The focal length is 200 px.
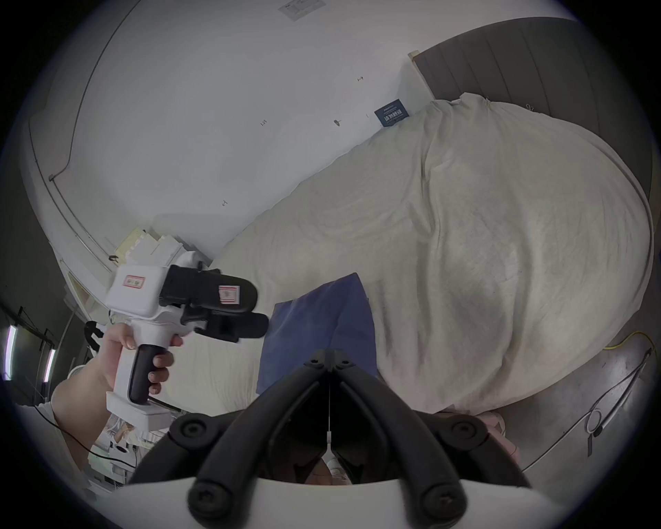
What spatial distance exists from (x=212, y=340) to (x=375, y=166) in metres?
0.804

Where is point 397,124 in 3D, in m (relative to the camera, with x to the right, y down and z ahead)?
(0.350, -0.737, 0.816)

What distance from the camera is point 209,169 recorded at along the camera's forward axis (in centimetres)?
110.2

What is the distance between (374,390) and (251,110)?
135.0 centimetres

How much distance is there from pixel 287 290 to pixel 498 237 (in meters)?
0.427

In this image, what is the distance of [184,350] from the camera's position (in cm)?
72.2

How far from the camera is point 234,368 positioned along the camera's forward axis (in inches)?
15.64

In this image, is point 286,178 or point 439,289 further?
point 286,178

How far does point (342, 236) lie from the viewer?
0.445m

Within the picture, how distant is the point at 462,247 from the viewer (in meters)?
0.241

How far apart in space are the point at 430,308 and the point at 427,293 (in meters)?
0.023

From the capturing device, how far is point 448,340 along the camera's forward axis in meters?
0.192

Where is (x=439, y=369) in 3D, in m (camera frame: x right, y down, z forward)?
(0.125, 0.120, 0.181)

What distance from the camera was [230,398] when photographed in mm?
349

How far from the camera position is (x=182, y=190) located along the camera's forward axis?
118.6cm

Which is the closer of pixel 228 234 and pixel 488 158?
pixel 488 158

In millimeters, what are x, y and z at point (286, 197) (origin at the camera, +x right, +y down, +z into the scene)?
(-257, -393, 1088)

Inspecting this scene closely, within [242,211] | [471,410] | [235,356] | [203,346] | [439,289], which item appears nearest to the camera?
[471,410]

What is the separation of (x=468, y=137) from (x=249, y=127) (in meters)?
1.162

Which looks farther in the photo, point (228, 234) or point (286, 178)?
point (228, 234)

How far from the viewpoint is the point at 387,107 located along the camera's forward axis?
86.6 cm

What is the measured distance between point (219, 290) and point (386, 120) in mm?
1232

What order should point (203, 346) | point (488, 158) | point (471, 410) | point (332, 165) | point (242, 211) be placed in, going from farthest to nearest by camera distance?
point (242, 211) → point (332, 165) → point (203, 346) → point (488, 158) → point (471, 410)
